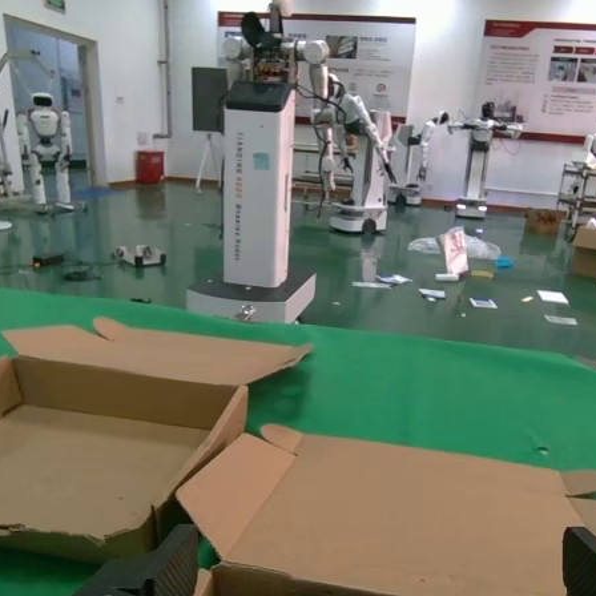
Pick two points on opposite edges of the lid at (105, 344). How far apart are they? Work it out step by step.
Real span ~ 30.5 cm
Edges: (4, 331), (284, 367)
Span in pixels = sqrt((284 - 4)**2 + (367 - 331)**2) = 282 px
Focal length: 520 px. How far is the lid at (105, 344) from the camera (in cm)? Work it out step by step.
Distance from the camera = focal length * real span / span in pixels = 520 * 30.5 / 282 = 56.2 cm
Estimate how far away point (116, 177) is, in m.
6.518
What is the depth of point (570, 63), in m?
6.307
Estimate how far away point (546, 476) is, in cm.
46.9
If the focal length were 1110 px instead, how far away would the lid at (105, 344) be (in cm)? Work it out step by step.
Distance from the camera = focal length * real span / span in pixels = 1110 * 30.5 / 282 = 120.1 cm
